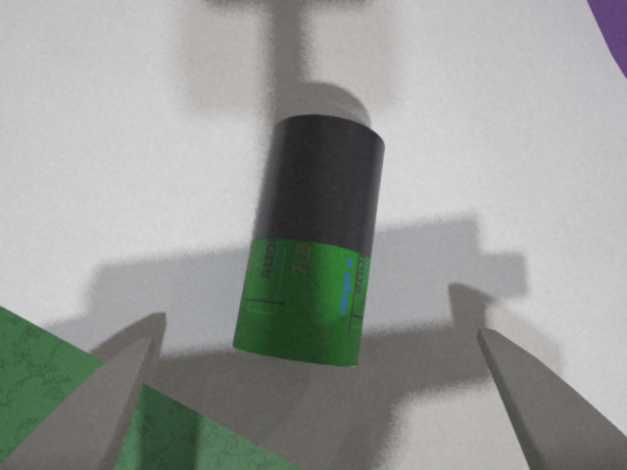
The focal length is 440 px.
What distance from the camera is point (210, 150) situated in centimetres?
13.7

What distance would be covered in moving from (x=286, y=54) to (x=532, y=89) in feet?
0.300

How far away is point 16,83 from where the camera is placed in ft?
0.431

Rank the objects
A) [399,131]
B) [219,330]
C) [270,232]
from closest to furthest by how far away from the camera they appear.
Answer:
[270,232] < [219,330] < [399,131]

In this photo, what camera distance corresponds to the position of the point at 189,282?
129 mm

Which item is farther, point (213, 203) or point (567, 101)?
point (567, 101)

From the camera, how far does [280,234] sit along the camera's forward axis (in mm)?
106

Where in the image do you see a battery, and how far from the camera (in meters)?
[312,242], 0.104 meters

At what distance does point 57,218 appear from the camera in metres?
0.126

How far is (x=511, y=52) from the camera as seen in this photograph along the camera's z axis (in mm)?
163

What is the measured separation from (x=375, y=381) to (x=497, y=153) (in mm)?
89

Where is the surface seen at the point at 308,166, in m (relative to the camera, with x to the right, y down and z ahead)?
(-0.001, -0.017, 0.108)

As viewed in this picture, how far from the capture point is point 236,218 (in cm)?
13.5

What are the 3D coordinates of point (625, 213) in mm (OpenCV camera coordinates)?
(113, -8, 158)

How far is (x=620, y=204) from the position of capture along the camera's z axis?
159 mm

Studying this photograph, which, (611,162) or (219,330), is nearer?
(219,330)

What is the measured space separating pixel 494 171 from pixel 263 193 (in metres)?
0.086

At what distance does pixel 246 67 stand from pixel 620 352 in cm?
15.9
